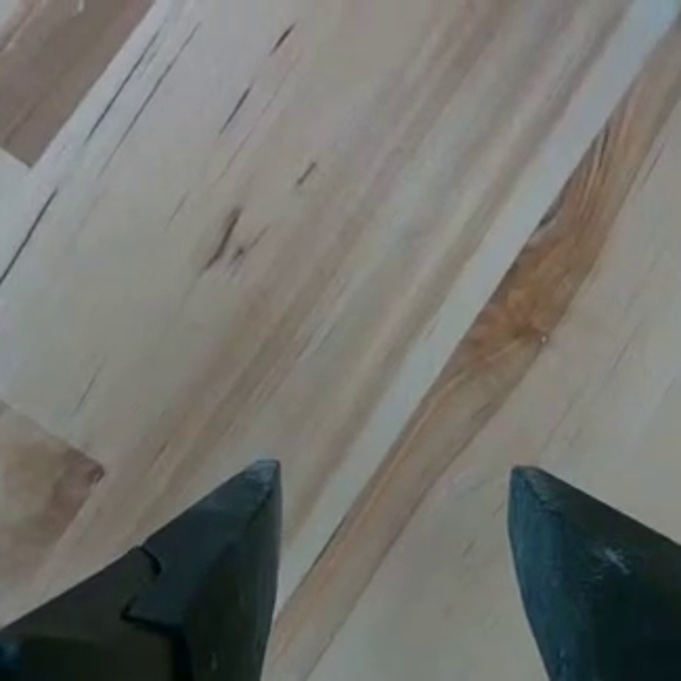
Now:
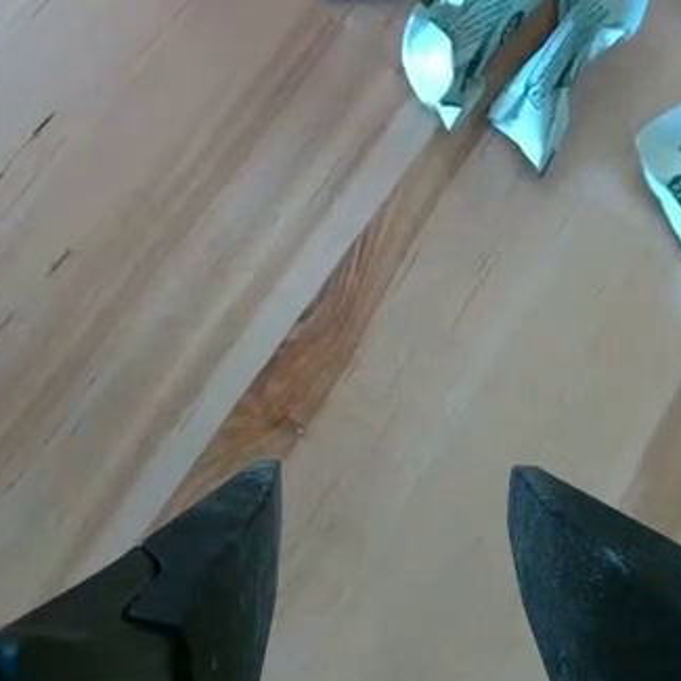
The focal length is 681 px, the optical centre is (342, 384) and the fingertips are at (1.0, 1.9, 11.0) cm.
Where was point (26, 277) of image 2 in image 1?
[275, 191]
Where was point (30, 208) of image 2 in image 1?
[275, 121]
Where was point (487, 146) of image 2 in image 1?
out of view
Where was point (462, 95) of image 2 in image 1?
out of view
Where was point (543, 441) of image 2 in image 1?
out of view
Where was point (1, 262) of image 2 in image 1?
[251, 178]
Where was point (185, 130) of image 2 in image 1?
[418, 31]
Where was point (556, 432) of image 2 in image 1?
out of view
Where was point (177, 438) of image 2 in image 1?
[422, 348]
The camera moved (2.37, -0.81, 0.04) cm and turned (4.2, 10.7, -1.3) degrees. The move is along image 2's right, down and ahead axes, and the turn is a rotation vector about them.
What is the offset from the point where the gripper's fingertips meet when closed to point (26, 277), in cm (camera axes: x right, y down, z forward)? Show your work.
Match in image 1: (275, 191)
Lens distortion: small
With the camera's turn undone = (275, 191) rotated by (-4.2, -10.7, 1.3) degrees = (149, 235)
Disparity in x = 149 − 26 = 123 px
Pixels from centre = 149 − 342 = -193 px
Depth = (focal length × move right − pixels from centre × move ahead) ÷ disparity = (681 × 2.37 − (-193) × 0.04) ÷ 123 = (1613.97 − (-7.72)) ÷ 123 = 1621.69 ÷ 123 = 13.2 cm
Right of the camera = (x − centre x) × depth ÷ focal length = (26 − 342) × 13.2 ÷ 681 = -6.1 cm
Down from the camera = (y − centre y) × depth ÷ focal length = (277 − 384) × 13.2 ÷ 681 = -2.1 cm
Offset = (right, down, depth) − fingertips = (-6.1, -2.1, 13.2) − (1.0, 1.9, 11.0) = (-7.1, -4.0, 2.2) cm
Would the fingertips close on that exact spot? no
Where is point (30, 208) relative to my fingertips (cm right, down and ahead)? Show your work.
Match in image 1: (275, 121)
Lens distortion: small
With the camera's turn undone = (275, 121) rotated by (-4.2, -10.7, 1.3) degrees = (152, 166)
Disparity in x = 152 − 30 = 122 px
Pixels from centre = 152 − 342 = -190 px
Depth = (focal length × move right − pixels from centre × move ahead) ÷ disparity = (681 × 2.37 − (-190) × 0.04) ÷ 122 = (1613.97 − (-7.6)) ÷ 122 = 1621.57 ÷ 122 = 13.3 cm
Right of the camera = (x − centre x) × depth ÷ focal length = (30 − 342) × 13.3 ÷ 681 = -6.1 cm
Down from the camera = (y − centre y) × depth ÷ focal length = (208 − 384) × 13.3 ÷ 681 = -3.4 cm
Offset = (right, down, depth) − fingertips = (-6.1, -3.4, 13.3) − (1.0, 1.9, 11.0) = (-7.1, -5.3, 2.3) cm
Would the fingertips close on that exact spot? no
